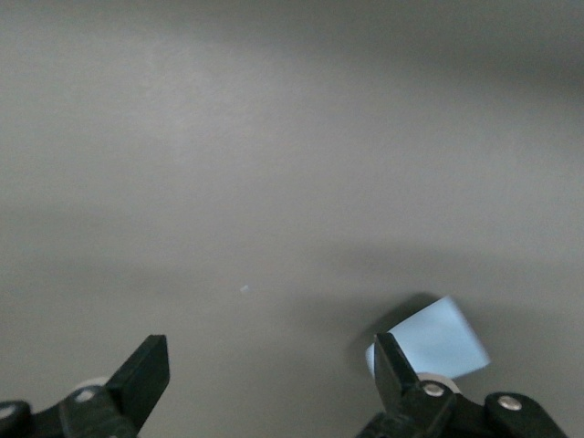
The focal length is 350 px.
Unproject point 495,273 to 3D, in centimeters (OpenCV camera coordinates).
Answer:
(22.7, 5.7, 39.7)

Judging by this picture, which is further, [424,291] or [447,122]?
[424,291]

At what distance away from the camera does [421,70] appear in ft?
1.217

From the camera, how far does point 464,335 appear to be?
376 millimetres

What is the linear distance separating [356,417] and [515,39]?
1.510 ft

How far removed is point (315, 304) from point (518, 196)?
0.837 ft

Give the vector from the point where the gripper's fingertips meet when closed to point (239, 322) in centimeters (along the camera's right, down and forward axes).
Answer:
(-5.6, 5.7, 26.0)

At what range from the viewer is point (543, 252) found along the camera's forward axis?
0.390 metres

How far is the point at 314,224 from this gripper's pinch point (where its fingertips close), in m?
0.247

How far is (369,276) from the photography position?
0.406 m

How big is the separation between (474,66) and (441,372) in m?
0.330

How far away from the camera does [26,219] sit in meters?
0.420

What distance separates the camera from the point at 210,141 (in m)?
0.394

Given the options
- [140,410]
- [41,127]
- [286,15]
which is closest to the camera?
[140,410]

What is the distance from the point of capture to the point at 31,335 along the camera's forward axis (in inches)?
17.41

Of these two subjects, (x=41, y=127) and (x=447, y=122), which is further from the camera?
(x=41, y=127)

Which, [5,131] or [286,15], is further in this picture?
[5,131]

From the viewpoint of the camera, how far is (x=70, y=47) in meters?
0.388

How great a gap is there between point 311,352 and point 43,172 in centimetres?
38.2

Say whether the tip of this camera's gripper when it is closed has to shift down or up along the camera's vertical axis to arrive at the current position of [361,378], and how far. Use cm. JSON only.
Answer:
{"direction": "down", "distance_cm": 12.5}

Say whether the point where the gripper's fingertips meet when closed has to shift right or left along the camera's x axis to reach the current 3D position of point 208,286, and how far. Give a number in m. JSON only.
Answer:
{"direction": "left", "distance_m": 0.092}

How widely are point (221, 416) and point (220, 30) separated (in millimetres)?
456

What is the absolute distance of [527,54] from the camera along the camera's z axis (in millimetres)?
363

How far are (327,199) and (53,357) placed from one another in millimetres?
398

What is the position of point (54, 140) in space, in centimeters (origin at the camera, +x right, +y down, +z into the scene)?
(-27.7, -9.5, 40.4)

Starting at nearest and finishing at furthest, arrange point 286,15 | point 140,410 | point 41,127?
point 140,410 → point 286,15 → point 41,127

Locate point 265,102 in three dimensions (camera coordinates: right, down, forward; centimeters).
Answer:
(-3.1, -13.1, 38.5)
